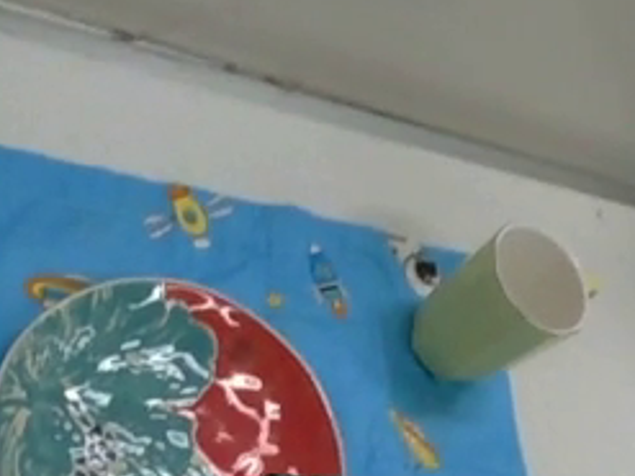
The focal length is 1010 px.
Q1. The pale green cup and the plate: which is further from the camera?
A1. The pale green cup.

Q2. Can the hand, opened 40 millimeters, get around the pale green cup?
A2. No.

Q3. How long is it, the pale green cup?
A3. Approximately 121 millimeters.

